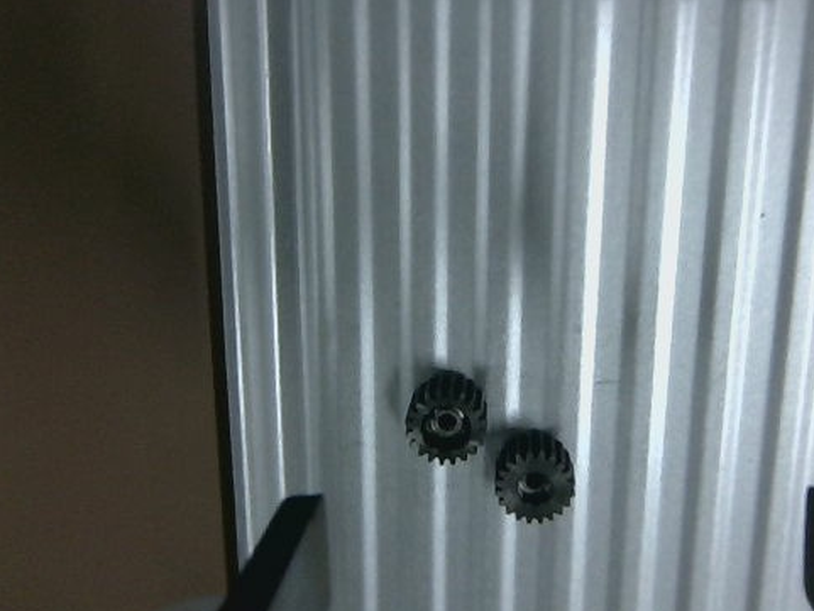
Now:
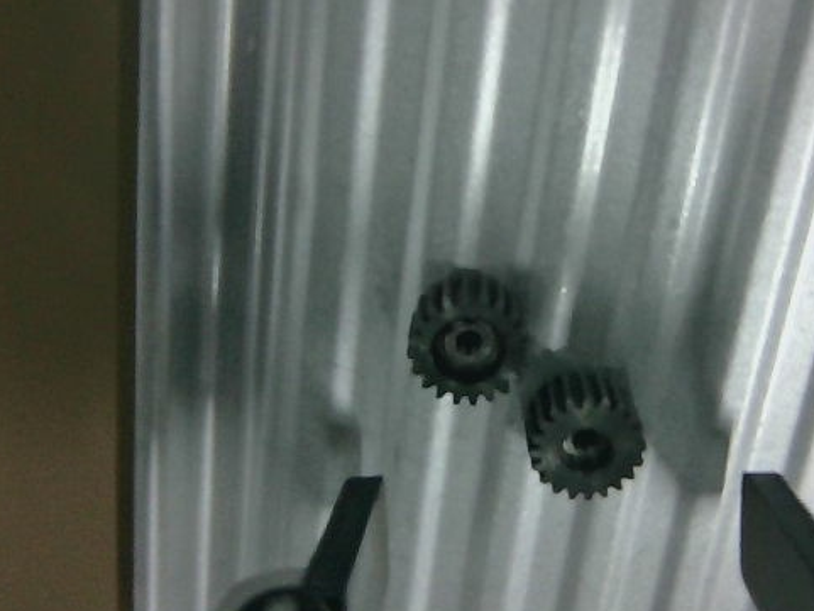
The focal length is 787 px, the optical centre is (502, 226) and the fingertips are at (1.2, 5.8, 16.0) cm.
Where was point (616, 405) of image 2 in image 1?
[550, 455]
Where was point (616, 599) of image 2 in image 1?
[580, 595]
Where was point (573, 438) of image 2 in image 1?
[526, 480]
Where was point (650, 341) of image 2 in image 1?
[573, 408]
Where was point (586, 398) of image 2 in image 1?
[528, 452]
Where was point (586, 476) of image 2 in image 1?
[536, 506]
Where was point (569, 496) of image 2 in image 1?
[527, 522]
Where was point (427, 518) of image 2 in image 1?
[438, 547]
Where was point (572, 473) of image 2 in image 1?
[527, 505]
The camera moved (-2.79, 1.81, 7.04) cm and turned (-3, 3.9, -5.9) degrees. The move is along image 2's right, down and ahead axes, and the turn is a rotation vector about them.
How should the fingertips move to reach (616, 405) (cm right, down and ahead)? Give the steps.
Match in image 1: (550, 455)
Lens distortion: small
Without the rotation = (550, 455) rotated by (3, -3.9, 5.9) degrees = (475, 412)
Shift in x = 475 - 616 = -141 px
Pixels from centre = 475 - 502 = -27 px
Depth = (focal length * move right - pixels from centre * move ahead) / shift = (787 * (-2.79) - (-27) * 7.04) / (-141) = (-2195.73 - (-190.08)) / (-141) = -2005.65 / (-141) = 14.2 cm
Right of the camera = (x - centre x) * depth / focal length = (616 - 502) * 14.2 / 787 = 2.1 cm
Down from the camera = (y - centre y) * depth / focal length = (405 - 226) * 14.2 / 787 = 3.2 cm
Offset = (right, down, depth) - fingertips = (2.1, 3.2, 14.2) - (1.2, 5.8, 16.0) = (0.9, -2.6, -1.8) cm
Between the fingers? no
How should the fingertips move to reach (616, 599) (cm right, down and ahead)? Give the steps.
Match in image 1: (580, 595)
Lens distortion: small
Without the rotation = (580, 595) rotated by (3, -3.9, 5.9) degrees = (490, 548)
Shift in x = 490 - 616 = -126 px
Pixels from centre = 490 - 502 = -12 px
Depth = (focal length * move right - pixels from centre * move ahead) / shift = (787 * (-2.79) - (-12) * 7.04) / (-126) = (-2195.73 - (-84.48)) / (-126) = -2111.25 / (-126) = 16.8 cm
Right of the camera = (x - centre x) * depth / focal length = (616 - 502) * 16.8 / 787 = 2.4 cm
Down from the camera = (y - centre y) * depth / focal length = (599 - 226) * 16.8 / 787 = 8.0 cm
Offset = (right, down, depth) - fingertips = (2.4, 8.0, 16.8) - (1.2, 5.8, 16.0) = (1.2, 2.2, 0.8) cm
Between the fingers? no
